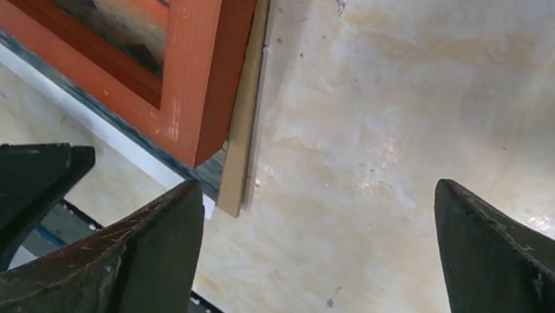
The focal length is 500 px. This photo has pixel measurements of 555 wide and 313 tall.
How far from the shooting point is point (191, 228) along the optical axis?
13.9 cm

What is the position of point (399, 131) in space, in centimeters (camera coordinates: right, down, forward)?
(4.4, -0.9, 17.5)

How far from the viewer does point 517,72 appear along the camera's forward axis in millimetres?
137

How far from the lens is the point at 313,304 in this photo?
0.28 metres

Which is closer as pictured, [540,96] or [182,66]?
[540,96]

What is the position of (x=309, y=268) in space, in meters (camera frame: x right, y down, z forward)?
(0.017, 0.056, 0.258)

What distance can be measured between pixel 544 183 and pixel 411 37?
0.06 metres

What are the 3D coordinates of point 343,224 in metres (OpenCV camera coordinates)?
(0.030, 0.030, 0.222)

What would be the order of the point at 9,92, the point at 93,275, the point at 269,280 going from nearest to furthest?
the point at 93,275
the point at 269,280
the point at 9,92

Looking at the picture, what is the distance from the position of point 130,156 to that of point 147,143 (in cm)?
3.1

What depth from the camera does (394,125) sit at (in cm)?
17.4

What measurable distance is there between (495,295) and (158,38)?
0.17 meters

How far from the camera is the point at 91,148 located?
11.89 inches

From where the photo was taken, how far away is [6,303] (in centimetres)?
6.8

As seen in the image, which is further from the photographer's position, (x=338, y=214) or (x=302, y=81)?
(x=338, y=214)

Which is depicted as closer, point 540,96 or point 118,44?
point 540,96

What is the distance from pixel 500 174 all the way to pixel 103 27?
18.2 cm

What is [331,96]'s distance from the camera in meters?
0.18

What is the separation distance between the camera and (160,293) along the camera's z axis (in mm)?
115

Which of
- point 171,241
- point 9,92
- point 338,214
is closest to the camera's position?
point 171,241

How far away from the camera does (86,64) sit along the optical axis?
21.9 cm

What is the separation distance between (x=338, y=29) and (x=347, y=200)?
0.253ft

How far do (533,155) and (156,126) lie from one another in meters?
0.14
